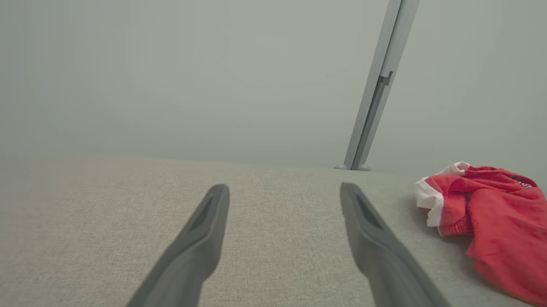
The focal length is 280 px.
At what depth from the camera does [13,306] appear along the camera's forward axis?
190 millimetres

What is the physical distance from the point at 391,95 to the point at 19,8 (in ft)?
2.650

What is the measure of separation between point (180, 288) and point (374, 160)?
79.9 cm

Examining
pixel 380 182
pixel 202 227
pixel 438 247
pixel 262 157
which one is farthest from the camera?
pixel 262 157

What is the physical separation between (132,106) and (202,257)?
645 millimetres

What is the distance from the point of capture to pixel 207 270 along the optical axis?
0.079 m

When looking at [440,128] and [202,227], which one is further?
[440,128]

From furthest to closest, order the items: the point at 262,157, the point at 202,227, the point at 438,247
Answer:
the point at 262,157 → the point at 438,247 → the point at 202,227

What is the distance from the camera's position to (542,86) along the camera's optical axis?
747 millimetres

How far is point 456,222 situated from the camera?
0.928 feet

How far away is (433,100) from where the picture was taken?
2.421ft

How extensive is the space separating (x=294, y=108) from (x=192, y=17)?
0.953ft

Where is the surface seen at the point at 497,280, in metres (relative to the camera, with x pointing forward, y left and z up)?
(0.236, -0.208, -0.118)

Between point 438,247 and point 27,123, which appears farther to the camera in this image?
point 27,123

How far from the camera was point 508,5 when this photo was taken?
0.652 metres

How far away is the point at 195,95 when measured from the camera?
648 millimetres

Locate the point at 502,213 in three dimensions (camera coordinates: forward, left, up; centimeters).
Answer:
(26.5, -23.5, -6.1)

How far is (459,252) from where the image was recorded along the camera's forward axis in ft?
0.930

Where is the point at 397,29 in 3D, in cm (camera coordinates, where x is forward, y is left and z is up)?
(66.1, -29.2, 29.4)

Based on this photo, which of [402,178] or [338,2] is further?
[338,2]

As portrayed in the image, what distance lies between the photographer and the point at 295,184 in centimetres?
38.7

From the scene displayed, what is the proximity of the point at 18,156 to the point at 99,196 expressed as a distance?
509 mm

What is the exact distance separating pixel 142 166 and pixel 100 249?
0.166 metres
